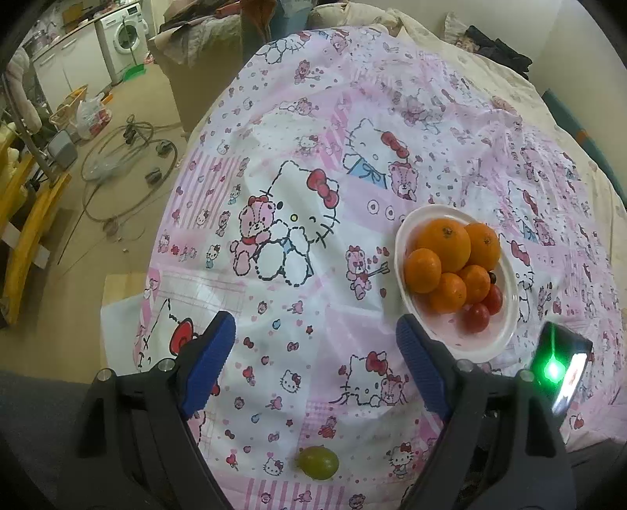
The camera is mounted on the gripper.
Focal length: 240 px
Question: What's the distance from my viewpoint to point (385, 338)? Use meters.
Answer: ~0.208 meters

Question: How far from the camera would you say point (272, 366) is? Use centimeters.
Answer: ~17.5 centimeters

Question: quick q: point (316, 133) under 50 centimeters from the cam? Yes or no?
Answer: yes

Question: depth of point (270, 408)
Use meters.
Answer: ~0.159 meters

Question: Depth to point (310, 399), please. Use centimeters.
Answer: ~17.0 centimeters

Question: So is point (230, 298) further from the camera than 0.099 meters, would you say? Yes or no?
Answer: yes

